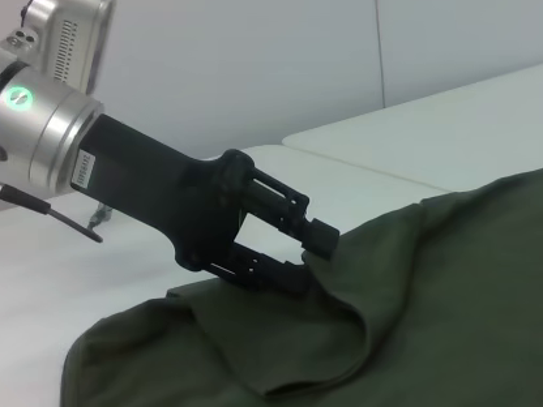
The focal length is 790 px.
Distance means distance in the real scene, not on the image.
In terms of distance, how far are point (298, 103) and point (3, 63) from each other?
0.52 metres

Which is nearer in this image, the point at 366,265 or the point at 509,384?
the point at 509,384

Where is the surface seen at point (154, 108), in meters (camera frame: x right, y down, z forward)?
(-0.123, -0.100, 0.859)

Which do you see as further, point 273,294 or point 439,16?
point 439,16

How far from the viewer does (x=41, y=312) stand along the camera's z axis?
53.6 centimetres

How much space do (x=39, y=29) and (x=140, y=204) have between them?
0.14 meters

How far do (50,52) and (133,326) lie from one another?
0.19 m

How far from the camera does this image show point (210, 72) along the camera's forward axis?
87.7 centimetres

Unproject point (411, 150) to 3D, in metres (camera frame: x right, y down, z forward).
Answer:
(0.141, -0.054, 0.789)

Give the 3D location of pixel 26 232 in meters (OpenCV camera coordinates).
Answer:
(-0.207, 0.026, 0.698)

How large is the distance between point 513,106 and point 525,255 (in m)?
0.44

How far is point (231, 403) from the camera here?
38.7 cm

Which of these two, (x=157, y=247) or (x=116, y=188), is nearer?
(x=116, y=188)

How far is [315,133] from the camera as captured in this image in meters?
0.90

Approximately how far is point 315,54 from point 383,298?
0.51 metres

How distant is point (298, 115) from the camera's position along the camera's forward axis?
943mm

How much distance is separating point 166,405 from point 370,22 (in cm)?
66.3

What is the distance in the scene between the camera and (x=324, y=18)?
92.2cm

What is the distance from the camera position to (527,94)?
37.49 inches

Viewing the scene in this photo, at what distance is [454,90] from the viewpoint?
1.02 m

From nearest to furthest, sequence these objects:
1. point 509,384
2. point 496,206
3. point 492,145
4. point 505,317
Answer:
point 509,384 < point 505,317 < point 496,206 < point 492,145

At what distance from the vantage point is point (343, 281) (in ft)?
1.61

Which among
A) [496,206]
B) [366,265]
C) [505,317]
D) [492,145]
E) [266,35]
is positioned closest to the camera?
[505,317]
